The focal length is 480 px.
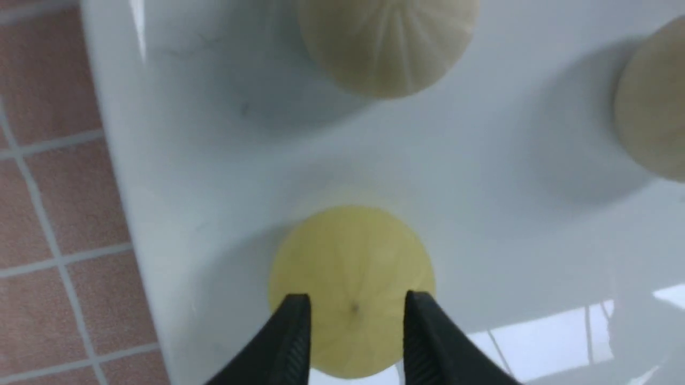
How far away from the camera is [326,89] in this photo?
164 millimetres

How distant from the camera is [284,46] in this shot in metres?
0.158

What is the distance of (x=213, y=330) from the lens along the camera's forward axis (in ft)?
0.589

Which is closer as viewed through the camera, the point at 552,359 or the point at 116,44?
the point at 116,44

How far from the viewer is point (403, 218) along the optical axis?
18.2 centimetres

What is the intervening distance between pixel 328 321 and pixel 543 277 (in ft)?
0.336

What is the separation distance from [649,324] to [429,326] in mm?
158

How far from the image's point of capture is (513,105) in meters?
0.175

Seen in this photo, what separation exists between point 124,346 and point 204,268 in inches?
1.93

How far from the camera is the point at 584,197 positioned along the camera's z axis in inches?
7.45

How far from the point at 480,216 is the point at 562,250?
0.038 meters

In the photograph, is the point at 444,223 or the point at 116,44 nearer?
the point at 116,44

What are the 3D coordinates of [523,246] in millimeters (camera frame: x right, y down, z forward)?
(70, 19, 191)

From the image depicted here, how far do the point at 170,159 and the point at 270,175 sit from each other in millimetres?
33

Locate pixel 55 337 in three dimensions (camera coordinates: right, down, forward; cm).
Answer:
(-11.1, 5.3, 18.6)

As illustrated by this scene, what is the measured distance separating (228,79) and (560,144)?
4.78 inches

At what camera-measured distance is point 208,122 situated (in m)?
0.161

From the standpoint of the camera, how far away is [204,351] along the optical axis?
181mm

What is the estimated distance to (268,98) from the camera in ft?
0.532

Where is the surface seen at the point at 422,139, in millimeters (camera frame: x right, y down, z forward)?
(28, -22, 175)
